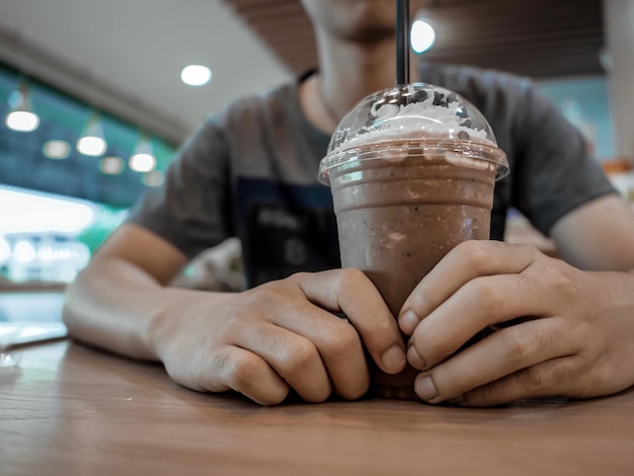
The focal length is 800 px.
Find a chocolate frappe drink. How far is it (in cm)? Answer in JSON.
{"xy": [410, 189], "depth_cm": 40.8}
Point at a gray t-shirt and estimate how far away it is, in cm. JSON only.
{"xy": [299, 210], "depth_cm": 75.6}
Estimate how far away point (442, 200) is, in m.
0.409
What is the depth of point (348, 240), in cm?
43.2
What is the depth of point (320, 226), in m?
0.748
